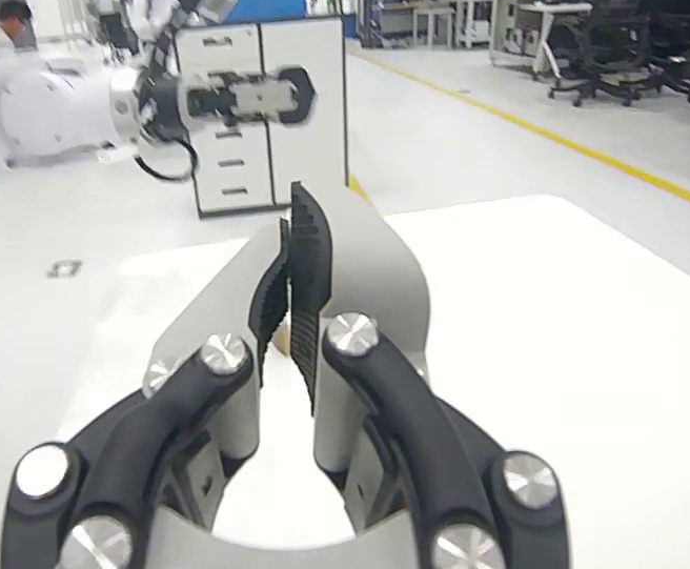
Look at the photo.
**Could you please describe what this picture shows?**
A grey and black robotic gripper is held over a bright white surface in a lab-like room, with another robot arm, a white cabinet with drawers and some office chairs in the background.

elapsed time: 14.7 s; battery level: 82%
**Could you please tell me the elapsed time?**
14.7 s

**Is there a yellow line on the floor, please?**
Yes, there is.

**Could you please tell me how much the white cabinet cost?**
I can't tell from the photo.

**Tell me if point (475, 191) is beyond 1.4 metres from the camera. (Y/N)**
Y

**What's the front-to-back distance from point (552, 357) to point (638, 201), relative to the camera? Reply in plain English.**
Seen from the camera, point (638, 201) lies further off than point (552, 357) by about 2.08 metres.

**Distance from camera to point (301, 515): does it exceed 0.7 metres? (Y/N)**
N

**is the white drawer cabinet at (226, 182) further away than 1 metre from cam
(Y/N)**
Y

